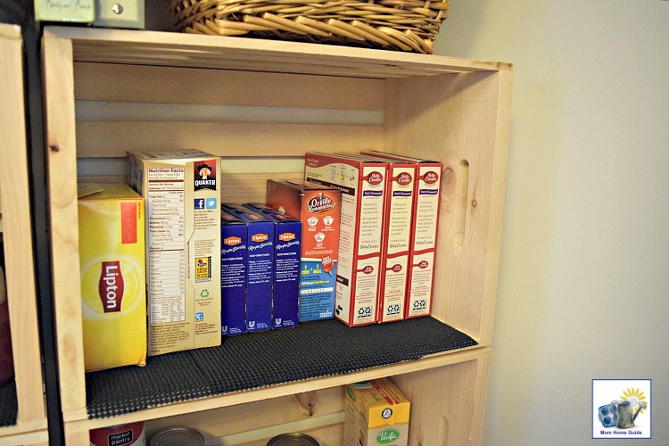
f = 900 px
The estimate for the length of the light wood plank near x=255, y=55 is 16.9 inches.
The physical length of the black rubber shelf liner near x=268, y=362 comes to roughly 14.9 inches.
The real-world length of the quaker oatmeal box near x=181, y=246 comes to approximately 7.5 inches.
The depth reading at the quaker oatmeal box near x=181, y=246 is 34.1 inches.
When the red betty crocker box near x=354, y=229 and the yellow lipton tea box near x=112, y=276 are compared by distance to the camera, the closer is the yellow lipton tea box.
